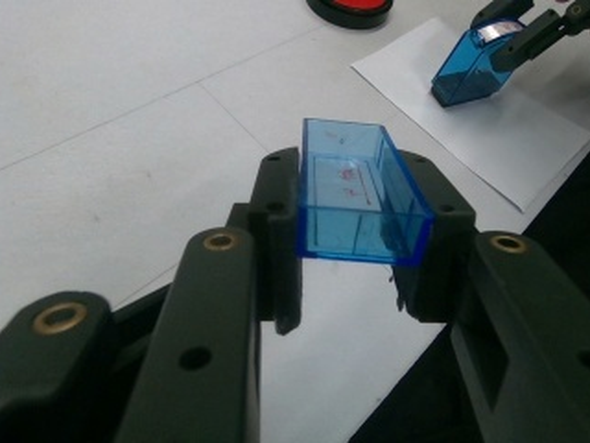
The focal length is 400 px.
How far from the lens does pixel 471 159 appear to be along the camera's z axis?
0.249 meters

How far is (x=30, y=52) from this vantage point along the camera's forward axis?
0.774 ft

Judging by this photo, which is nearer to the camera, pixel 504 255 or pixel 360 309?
pixel 504 255

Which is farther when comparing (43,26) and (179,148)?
(43,26)

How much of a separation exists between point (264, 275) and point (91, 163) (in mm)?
157

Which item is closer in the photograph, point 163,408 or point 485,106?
point 163,408

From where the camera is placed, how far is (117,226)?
0.191 meters

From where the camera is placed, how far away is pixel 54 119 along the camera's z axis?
0.215m

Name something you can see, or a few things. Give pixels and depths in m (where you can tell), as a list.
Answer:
- white paper sheet (515,130): 0.270 m
- clear blue rectangular stamp cap (354,194)

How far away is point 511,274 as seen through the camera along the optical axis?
6.9 centimetres

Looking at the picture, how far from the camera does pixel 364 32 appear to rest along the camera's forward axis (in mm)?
298

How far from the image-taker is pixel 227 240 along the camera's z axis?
0.082 m

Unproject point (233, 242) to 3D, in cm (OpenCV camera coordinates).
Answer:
(-1.2, 0.4, 8.0)

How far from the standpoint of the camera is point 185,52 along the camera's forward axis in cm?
25.6

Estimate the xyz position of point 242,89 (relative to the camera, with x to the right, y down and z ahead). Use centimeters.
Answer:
(-3.2, -8.2, 24.9)

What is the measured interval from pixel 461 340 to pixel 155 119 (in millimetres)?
200

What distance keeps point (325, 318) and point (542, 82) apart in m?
0.266

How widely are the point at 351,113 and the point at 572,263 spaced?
6.63 inches
